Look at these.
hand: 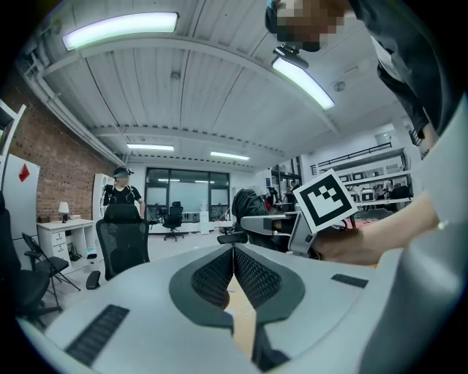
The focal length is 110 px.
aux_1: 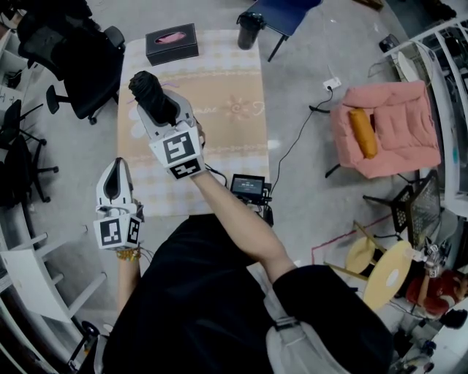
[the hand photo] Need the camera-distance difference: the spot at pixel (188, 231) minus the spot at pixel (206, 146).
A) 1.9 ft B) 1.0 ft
A
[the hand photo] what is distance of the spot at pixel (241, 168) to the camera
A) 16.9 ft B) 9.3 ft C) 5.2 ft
A
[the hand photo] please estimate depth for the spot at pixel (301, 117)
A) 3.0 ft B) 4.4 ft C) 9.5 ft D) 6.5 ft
D
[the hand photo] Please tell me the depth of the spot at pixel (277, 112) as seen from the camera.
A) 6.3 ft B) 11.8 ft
A
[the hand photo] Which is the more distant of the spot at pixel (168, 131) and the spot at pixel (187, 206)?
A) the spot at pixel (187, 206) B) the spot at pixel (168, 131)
A
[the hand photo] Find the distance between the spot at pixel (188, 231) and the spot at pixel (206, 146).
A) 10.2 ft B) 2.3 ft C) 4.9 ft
A
